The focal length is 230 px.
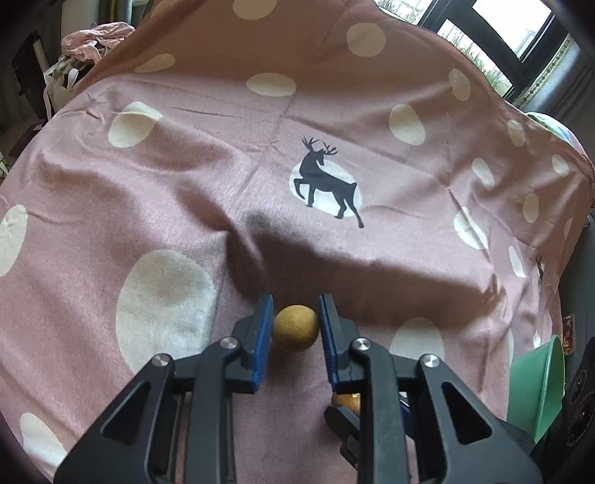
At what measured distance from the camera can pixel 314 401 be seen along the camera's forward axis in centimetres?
11.6

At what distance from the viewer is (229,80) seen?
0.776ft

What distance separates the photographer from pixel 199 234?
0.370 ft

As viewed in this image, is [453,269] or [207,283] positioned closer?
[207,283]

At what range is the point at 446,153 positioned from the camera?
0.912 ft

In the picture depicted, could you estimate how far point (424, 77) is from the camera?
0.262 metres

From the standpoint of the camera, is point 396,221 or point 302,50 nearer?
point 396,221

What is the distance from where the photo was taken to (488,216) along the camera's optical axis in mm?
285

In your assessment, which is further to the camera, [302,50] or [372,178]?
[302,50]

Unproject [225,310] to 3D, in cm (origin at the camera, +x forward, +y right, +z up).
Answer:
(11.1, -3.8, -3.5)

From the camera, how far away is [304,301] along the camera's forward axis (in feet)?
0.445

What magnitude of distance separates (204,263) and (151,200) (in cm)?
6.3

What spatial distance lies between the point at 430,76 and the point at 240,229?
404 mm

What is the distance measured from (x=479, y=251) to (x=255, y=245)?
0.236 m

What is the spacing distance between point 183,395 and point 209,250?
7.0 cm

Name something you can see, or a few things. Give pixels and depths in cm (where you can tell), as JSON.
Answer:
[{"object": "pink polka-dot cloth", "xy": [186, 194], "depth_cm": 13.3}, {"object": "green bowl", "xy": [546, 387]}]

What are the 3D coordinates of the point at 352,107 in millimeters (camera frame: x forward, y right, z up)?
(256, 71, 178)

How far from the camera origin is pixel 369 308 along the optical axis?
0.148 m
